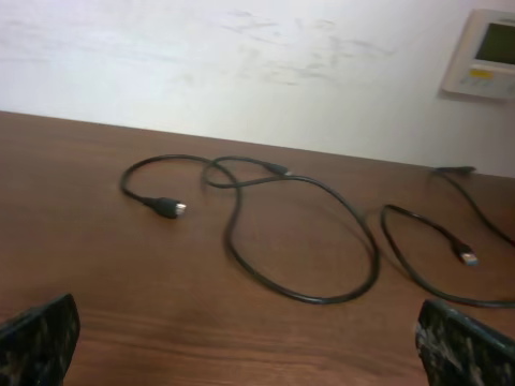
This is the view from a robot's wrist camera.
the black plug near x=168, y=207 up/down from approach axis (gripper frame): Down by 4 in.
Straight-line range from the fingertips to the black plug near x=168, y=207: 13 in.
